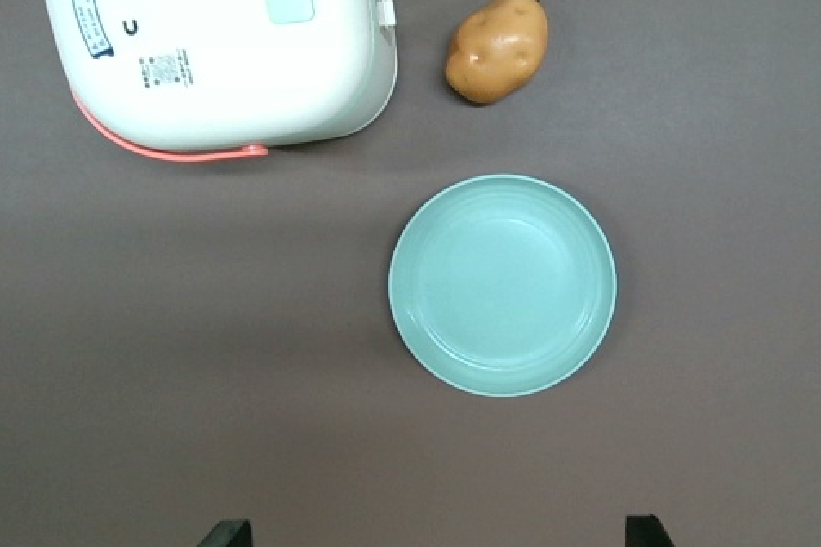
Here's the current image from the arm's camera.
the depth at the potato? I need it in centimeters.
About 47.9 cm.
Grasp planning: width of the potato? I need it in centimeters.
About 8.9 cm.
